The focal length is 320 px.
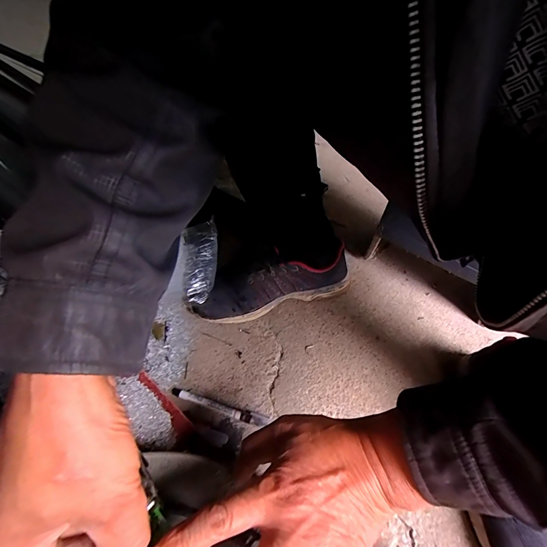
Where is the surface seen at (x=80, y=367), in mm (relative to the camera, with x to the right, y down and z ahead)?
(-97, 47, 159)

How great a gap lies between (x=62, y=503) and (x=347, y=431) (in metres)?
0.192

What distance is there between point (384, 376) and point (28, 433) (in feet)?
1.468

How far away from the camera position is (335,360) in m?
0.497

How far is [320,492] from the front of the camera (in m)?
0.227

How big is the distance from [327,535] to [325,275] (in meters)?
0.372

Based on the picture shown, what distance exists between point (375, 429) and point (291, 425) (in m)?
0.069

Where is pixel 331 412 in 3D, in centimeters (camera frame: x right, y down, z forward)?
(8.1, 19.3, 44.0)

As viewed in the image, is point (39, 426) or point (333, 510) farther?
point (333, 510)

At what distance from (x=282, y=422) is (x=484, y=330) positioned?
46.9 centimetres

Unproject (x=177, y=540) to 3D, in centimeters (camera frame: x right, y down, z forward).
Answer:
(-6.3, 17.5, 20.8)

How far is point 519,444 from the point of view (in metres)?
0.182

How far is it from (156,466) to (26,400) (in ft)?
0.583

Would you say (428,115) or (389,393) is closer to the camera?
(428,115)

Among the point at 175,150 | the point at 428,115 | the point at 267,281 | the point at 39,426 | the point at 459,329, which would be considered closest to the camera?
the point at 428,115

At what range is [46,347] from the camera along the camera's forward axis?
154mm

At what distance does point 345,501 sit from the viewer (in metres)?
0.228

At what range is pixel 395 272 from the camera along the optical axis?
664mm

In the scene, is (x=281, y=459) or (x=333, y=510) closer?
(x=333, y=510)

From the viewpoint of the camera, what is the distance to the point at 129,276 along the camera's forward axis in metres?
0.182

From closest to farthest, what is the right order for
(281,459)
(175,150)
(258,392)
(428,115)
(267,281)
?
(428,115)
(175,150)
(281,459)
(258,392)
(267,281)

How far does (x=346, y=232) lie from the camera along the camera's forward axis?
0.758 metres

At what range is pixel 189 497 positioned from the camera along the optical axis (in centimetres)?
27.8
